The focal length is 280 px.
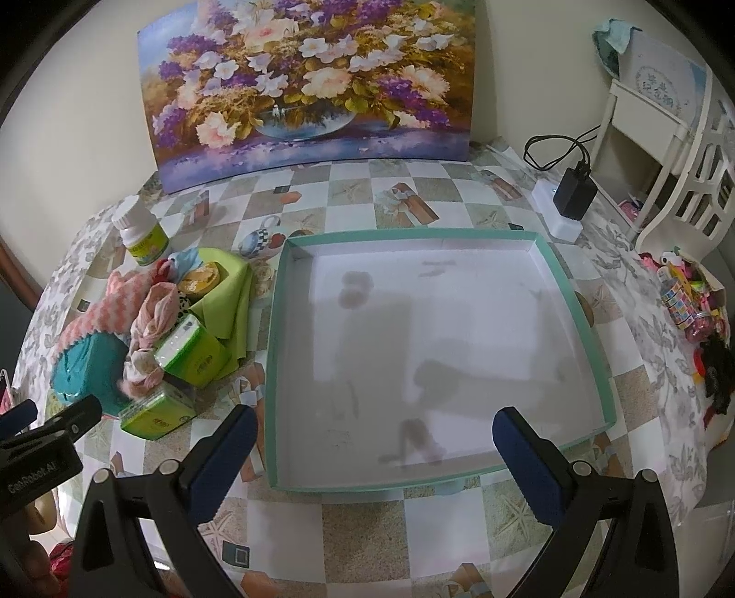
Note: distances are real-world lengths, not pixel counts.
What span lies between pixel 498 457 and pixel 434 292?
0.166m

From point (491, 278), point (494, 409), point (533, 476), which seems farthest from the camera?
point (491, 278)

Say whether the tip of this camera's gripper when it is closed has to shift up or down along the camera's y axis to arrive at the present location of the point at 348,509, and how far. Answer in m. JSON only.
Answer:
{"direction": "down", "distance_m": 0.102}

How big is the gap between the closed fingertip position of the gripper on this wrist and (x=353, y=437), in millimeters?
96

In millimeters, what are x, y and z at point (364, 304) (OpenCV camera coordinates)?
(-8, -19, 269)

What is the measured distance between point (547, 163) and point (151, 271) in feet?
2.383

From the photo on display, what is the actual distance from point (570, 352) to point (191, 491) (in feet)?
1.029

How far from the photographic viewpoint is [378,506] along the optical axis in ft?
0.590

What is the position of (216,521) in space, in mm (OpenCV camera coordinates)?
(-129, 163, 164)

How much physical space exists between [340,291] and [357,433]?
13.7cm

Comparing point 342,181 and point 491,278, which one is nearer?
point 491,278

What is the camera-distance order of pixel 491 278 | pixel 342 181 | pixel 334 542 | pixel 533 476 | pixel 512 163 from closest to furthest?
pixel 533 476, pixel 334 542, pixel 491 278, pixel 342 181, pixel 512 163

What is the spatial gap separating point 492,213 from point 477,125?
286mm

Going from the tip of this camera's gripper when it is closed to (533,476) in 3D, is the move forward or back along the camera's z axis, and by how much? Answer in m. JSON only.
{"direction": "back", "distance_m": 0.060}

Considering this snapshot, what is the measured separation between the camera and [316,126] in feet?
1.248

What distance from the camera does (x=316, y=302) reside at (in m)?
0.270

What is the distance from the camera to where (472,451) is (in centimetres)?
19.9

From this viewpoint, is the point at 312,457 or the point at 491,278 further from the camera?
the point at 491,278

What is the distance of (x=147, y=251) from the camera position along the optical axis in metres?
0.282

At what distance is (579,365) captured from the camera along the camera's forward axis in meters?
0.230

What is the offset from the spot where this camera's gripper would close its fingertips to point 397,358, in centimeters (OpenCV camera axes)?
(2.0, -0.7, 11.2)

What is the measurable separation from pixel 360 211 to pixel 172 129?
0.416 metres

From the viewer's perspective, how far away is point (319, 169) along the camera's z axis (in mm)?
412

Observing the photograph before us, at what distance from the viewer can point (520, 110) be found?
0.404 m

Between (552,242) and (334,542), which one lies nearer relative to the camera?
(334,542)

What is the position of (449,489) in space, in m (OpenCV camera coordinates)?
(0.059, 0.127, 0.186)

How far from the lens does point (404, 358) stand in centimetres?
24.1
